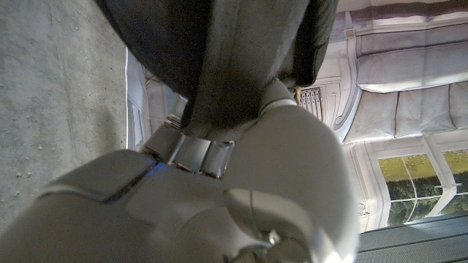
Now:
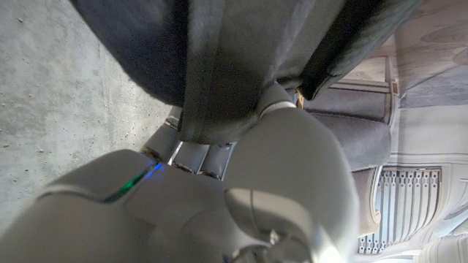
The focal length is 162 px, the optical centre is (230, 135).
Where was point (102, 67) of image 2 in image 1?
[55, 34]
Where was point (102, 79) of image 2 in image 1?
[56, 44]
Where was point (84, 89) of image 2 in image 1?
[39, 47]
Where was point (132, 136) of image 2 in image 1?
[89, 102]
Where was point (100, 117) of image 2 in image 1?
[56, 75]
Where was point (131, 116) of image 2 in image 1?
[87, 84]
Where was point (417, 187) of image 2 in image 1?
[308, 104]
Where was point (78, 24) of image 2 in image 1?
out of view
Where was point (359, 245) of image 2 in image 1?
hidden
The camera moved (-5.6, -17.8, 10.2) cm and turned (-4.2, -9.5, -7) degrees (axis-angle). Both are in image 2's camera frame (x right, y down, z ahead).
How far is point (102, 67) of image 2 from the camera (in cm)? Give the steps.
Match in image 1: (55, 34)
Lens distortion: small, but non-square pixels can throw off triangulation
Depth by eye ≈ 35.4 cm
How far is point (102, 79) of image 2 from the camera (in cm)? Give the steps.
Match in image 1: (56, 44)
Lens distortion: small, but non-square pixels can throw off triangulation
Depth by eye ≈ 35.4 cm
